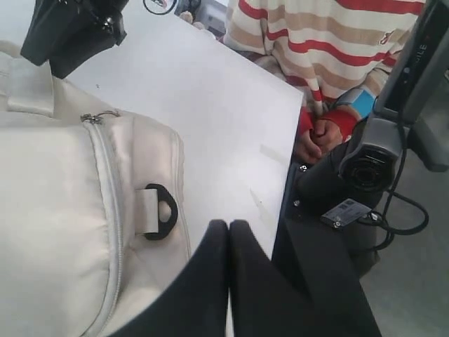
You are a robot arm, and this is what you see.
Q1. how far r the fingers from the zipper seen at 113,200
No need to be exact. Say it as you would aloud.
A1. Five inches.

